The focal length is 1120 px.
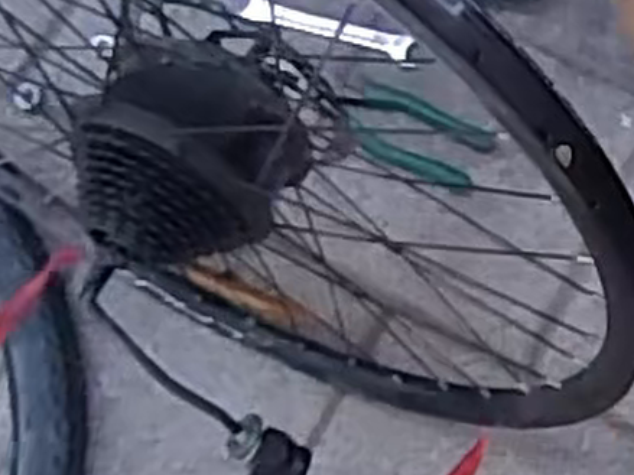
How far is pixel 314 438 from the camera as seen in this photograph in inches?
34.89

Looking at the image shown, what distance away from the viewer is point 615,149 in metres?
0.882

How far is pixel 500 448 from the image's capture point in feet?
2.787

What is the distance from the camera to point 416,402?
2.697 feet

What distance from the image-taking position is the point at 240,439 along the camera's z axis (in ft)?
1.925

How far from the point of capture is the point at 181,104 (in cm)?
60.6

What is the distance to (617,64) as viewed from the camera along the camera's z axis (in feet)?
2.955

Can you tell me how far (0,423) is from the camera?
3.118 ft

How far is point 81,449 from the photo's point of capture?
921 millimetres
